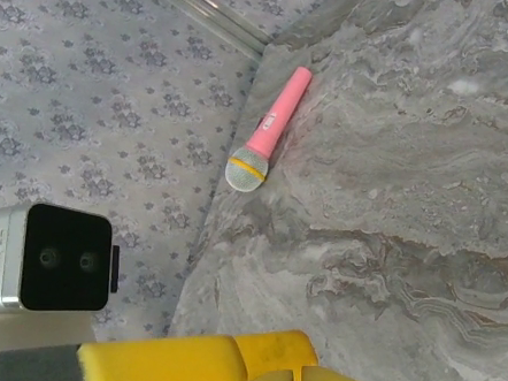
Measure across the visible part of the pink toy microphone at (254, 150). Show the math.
True span ≈ 15.5 cm
Opposite edges: (237, 188), (287, 82)
Apparent span = √((287 − 237)² + (188 − 82)²) = 117 px
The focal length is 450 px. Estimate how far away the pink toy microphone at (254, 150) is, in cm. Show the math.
Depth = focal length × true span / apparent span = 450 × 15.5 / 117 = 59.6 cm
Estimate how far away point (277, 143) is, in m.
0.600
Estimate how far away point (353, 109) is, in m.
0.484
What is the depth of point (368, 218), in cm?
39.7
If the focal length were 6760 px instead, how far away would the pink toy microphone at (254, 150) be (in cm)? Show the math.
Depth = focal length × true span / apparent span = 6760 × 15.5 / 117 = 895.6 cm
